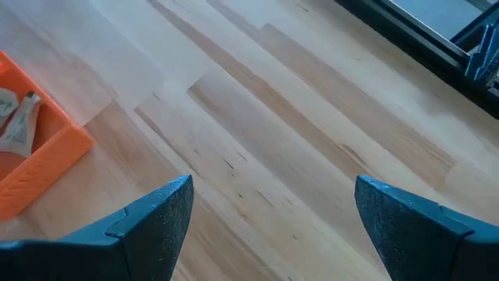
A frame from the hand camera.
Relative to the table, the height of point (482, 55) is 0.028 m.
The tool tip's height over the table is 0.116 m.
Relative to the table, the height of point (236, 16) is 0.000 m.
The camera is 0.226 m above the table.
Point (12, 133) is 0.016 m above the table.
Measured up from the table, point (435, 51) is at 0.017 m.
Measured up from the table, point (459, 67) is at 0.018 m.
